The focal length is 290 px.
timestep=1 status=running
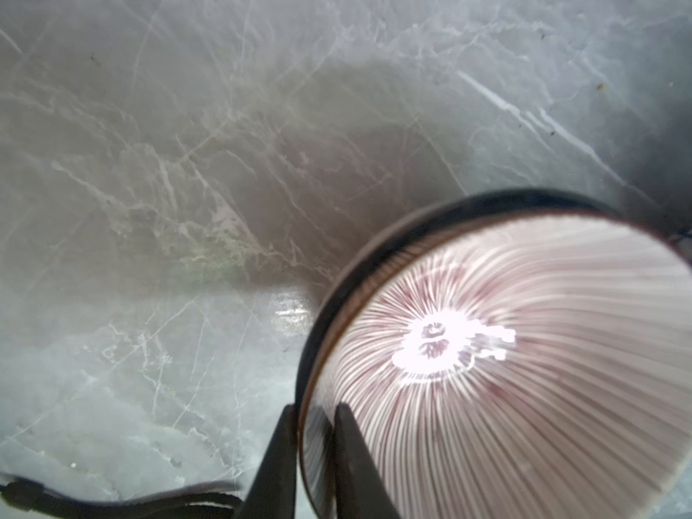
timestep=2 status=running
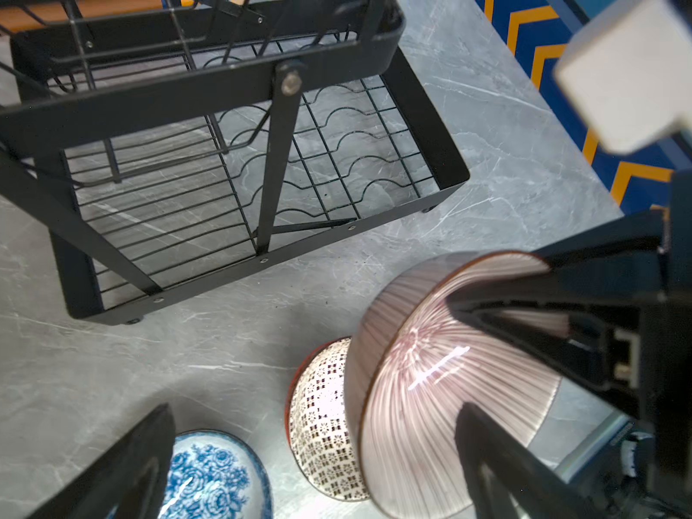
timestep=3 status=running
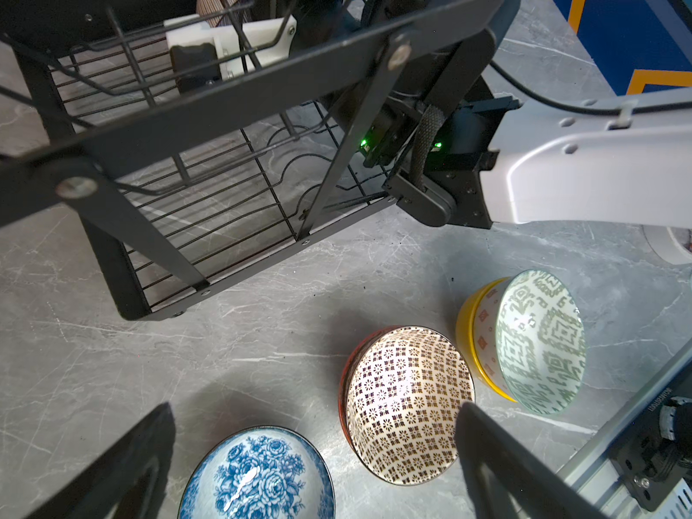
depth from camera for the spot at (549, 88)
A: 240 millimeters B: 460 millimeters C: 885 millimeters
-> B
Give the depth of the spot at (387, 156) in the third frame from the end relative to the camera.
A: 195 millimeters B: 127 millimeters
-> B
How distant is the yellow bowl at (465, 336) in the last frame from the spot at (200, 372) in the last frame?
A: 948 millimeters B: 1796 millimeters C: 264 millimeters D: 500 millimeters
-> C
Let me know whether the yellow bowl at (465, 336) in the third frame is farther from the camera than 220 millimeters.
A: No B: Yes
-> B
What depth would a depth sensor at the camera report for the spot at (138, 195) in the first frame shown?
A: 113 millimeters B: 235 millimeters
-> A
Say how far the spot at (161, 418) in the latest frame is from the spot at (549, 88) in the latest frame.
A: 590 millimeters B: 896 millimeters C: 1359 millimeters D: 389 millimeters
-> A
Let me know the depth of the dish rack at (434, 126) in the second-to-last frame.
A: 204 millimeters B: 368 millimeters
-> B
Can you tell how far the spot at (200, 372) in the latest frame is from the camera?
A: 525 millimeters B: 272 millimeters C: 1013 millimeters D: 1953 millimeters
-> B
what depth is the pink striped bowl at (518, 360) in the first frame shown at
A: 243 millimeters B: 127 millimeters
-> B
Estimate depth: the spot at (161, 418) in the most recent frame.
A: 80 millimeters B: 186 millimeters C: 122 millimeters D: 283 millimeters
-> A
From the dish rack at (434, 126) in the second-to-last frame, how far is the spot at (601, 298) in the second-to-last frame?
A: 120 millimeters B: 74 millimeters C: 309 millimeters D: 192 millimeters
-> C
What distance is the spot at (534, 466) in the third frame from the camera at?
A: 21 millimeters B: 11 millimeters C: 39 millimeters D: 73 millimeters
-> D
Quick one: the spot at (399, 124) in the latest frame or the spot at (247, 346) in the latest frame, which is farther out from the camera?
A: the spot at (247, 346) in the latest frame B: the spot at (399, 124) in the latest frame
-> A
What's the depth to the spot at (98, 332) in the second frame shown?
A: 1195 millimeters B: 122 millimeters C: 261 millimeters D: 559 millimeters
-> C
